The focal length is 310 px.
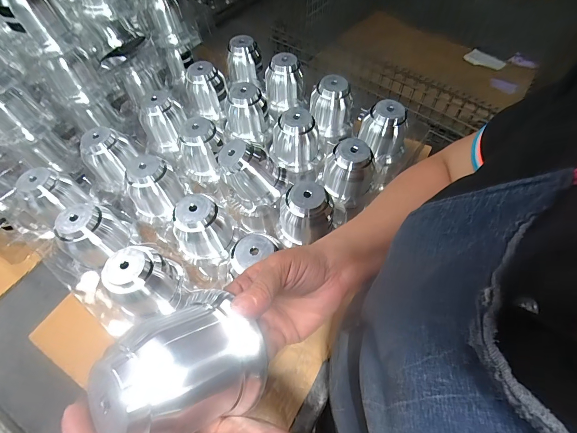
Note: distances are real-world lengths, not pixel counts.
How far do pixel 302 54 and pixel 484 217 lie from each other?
6.766ft

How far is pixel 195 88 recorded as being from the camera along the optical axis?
0.580 m

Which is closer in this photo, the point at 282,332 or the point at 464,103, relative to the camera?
the point at 282,332

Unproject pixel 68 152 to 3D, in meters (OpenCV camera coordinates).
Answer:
(-0.407, -0.117, 0.575)

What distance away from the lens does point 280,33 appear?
1980 millimetres

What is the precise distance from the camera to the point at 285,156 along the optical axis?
523mm

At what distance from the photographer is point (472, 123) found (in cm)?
134.2

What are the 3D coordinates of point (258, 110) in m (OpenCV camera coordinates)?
(-0.052, -0.187, 0.548)

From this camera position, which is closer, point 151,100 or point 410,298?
point 410,298

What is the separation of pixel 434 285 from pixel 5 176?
2.177 ft

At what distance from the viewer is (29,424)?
0.420 m

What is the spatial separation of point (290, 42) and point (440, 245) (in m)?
2.058

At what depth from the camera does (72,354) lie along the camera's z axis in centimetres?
45.6

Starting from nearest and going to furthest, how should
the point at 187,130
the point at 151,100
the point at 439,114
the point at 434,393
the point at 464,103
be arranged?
the point at 434,393
the point at 187,130
the point at 151,100
the point at 464,103
the point at 439,114

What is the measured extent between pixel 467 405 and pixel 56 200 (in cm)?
54.7

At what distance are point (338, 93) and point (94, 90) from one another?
0.425 metres

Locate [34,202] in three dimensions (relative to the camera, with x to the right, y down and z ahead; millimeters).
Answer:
(-363, -20, 445)

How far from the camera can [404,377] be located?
0.179m

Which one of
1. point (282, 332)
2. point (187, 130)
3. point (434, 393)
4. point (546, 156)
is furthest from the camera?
point (187, 130)

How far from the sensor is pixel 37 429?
16.48 inches

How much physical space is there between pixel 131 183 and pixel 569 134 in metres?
0.463

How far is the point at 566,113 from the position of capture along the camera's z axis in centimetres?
18.0
